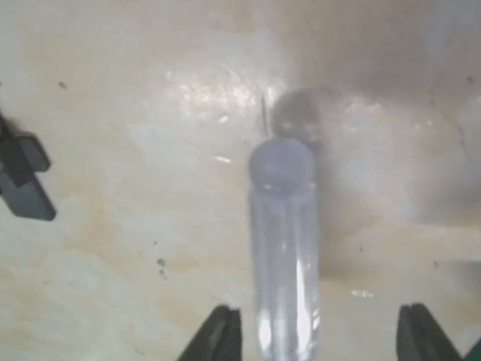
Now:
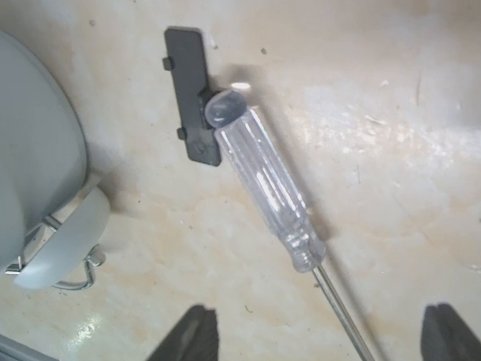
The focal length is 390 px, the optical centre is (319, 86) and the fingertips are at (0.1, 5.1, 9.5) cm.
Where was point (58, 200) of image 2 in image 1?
out of view
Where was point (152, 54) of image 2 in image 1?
out of view
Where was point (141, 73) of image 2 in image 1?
out of view
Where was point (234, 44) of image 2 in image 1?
[20, 78]
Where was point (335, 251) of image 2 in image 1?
[215, 290]
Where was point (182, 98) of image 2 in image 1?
out of view
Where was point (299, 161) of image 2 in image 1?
[148, 206]
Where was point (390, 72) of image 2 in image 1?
[226, 102]
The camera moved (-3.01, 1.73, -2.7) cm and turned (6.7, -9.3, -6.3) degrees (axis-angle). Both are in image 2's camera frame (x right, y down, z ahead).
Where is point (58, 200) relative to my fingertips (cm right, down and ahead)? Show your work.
Match in image 1: out of view, so can't triangulate
Depth by eye ≈ 18.4 cm
Right of the camera ≈ -12.3 cm
Down from the camera ≈ 5.0 cm
From the fingertips = (right, down, depth) - fingertips = (-12.3, 5.0, 18.4) - (0.1, 5.1, 9.5) = (-12.4, -0.1, 8.9) cm
Between the fingers? no
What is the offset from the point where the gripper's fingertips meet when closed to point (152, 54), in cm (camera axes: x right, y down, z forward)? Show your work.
Match in image 1: out of view, so can't triangulate
Depth by eye ≈ 15.8 cm
Right of the camera = (x - centre x) × depth / focal length = (152 - 319) × 15.8 / 390 = -6.8 cm
Down from the camera = (y - centre y) × depth / focal length = (54 - 86) × 15.8 / 390 = -1.3 cm
From the fingertips = (right, down, depth) - fingertips = (-6.8, -1.3, 15.8) - (0.1, 5.1, 9.5) = (-6.9, -6.4, 6.3) cm
Between the fingers? no
